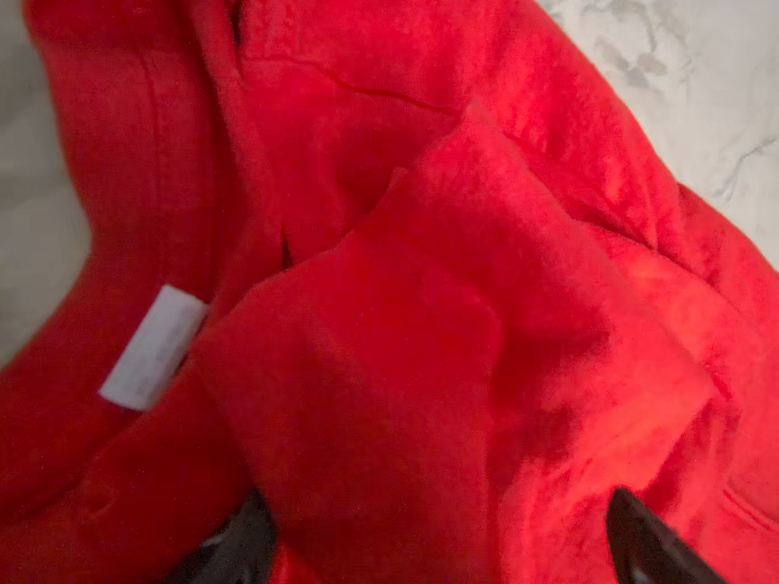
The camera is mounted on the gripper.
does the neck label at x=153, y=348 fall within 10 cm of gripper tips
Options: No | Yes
Yes
